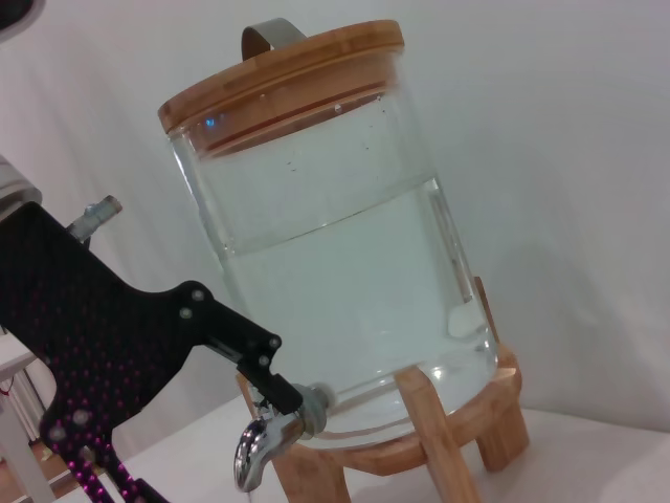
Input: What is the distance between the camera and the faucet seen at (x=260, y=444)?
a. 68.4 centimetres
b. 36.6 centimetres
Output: b
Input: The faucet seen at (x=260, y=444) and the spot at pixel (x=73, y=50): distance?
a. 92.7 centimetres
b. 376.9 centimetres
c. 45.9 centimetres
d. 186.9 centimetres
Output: a
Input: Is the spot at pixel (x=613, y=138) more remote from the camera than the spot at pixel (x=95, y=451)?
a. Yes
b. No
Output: a
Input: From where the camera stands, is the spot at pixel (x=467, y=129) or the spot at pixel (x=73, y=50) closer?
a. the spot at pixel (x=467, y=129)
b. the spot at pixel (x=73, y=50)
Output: a
